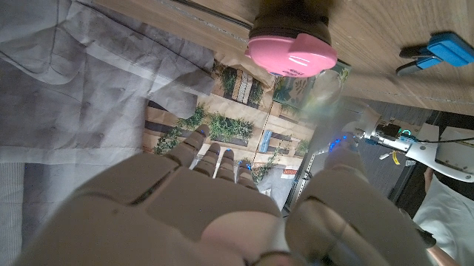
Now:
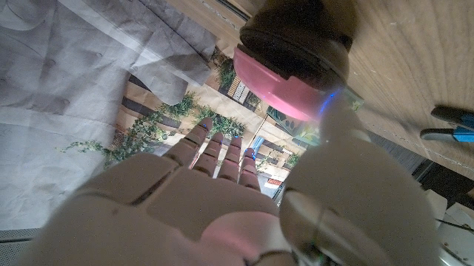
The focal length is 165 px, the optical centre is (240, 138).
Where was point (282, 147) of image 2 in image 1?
[290, 136]
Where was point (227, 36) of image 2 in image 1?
[224, 47]
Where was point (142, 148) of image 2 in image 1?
hidden
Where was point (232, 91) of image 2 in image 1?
[235, 95]
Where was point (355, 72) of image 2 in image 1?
[337, 42]
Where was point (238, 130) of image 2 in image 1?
[247, 129]
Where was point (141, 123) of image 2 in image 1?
[164, 140]
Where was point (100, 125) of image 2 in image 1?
[129, 150]
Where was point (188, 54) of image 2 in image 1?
[192, 71]
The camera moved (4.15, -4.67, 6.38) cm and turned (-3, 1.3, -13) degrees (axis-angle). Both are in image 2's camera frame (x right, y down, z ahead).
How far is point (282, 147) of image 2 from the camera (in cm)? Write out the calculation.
In image 1: (290, 136)
Lens distortion: small
Corrected for the turn = (290, 136) rotated by (3, -1.3, 13) degrees = (286, 138)
Parallax in y = 138 - 147 = -9 px, too small to triangulate
Depth: about 98.1 cm
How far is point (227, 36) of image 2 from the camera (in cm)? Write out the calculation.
In image 1: (224, 47)
Lens distortion: small, but non-square pixels can throw off triangulation
Depth: about 46.6 cm
